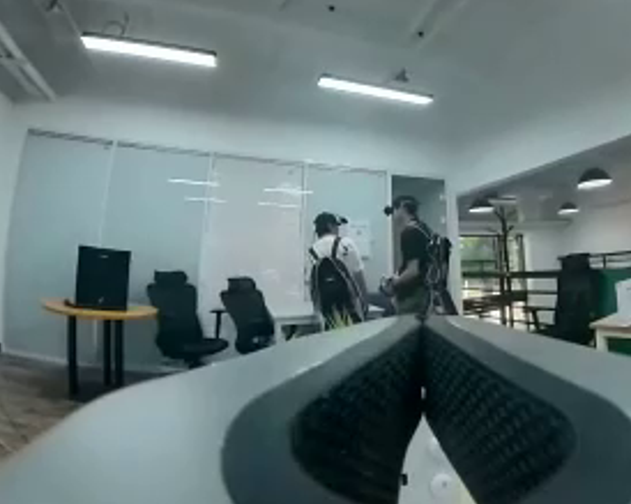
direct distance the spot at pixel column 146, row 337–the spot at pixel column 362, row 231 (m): 2.99
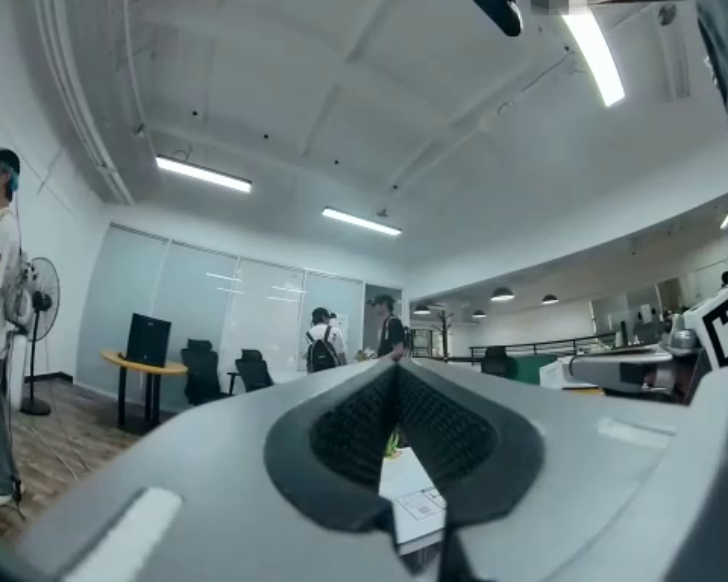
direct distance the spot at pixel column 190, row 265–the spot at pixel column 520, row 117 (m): 5.44
